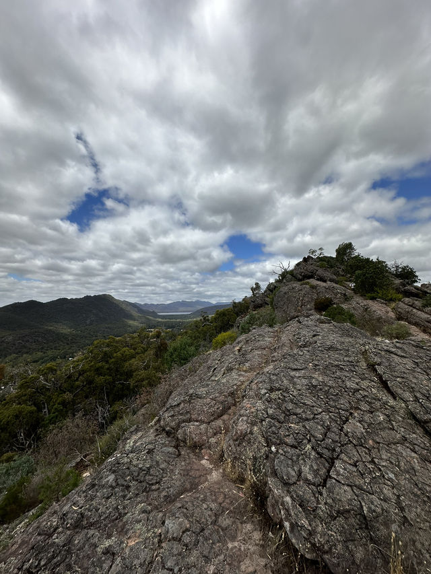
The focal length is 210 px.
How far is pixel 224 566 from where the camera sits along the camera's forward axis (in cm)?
354

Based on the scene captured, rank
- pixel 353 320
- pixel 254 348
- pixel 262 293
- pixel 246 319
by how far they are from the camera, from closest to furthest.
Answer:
1. pixel 254 348
2. pixel 353 320
3. pixel 246 319
4. pixel 262 293

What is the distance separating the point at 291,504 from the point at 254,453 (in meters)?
1.17

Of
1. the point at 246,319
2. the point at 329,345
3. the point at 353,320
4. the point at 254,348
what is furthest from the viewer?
the point at 246,319

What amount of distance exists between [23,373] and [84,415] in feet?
63.0

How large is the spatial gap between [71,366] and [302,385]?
39.8 meters

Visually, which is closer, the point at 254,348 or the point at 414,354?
the point at 414,354

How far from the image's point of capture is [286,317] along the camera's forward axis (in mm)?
26516

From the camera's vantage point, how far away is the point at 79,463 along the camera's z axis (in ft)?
31.4

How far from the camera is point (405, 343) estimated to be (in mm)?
9086

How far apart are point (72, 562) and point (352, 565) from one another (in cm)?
493

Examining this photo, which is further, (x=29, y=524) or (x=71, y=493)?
(x=29, y=524)

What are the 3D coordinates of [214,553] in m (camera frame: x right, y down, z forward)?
(-0.02, 4.79, 3.71)

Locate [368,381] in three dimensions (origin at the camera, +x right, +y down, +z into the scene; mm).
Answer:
(5082, 3150, 6859)

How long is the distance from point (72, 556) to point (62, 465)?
931 cm

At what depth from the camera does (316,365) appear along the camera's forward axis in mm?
7777

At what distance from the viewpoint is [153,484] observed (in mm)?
5027

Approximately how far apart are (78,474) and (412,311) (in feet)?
91.5

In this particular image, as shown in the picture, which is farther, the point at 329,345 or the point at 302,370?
the point at 329,345

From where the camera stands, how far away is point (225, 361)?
10.8 m

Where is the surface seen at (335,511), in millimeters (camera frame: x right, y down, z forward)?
(2294, 4280, 3947)

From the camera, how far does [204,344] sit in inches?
1473

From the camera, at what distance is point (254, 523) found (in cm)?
418
